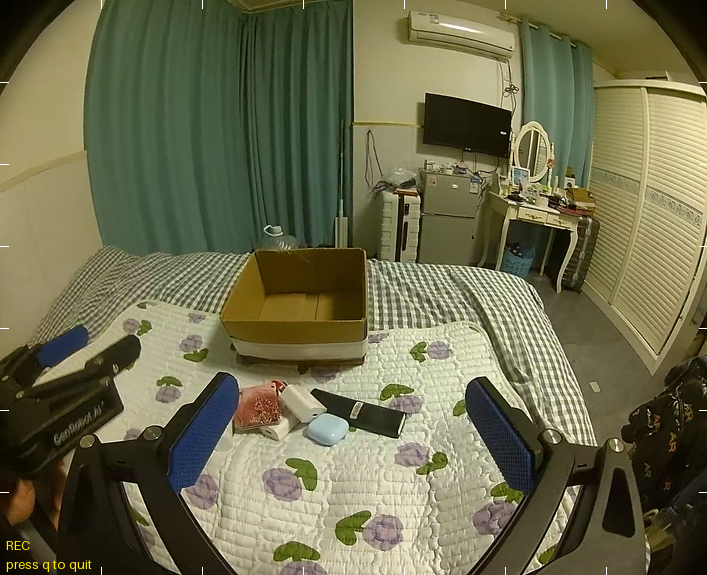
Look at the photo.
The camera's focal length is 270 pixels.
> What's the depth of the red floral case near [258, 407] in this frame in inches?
13.1
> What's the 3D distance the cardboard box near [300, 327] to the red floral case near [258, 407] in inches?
4.9
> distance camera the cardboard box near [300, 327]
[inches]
14.3
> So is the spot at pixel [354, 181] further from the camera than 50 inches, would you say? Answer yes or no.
yes
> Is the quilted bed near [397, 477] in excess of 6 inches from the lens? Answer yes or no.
yes
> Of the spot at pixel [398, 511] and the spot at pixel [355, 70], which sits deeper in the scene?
spot at pixel [355, 70]
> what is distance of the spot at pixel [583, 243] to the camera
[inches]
62.5
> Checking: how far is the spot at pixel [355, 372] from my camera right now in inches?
16.6
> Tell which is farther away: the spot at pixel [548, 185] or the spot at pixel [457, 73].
spot at pixel [548, 185]
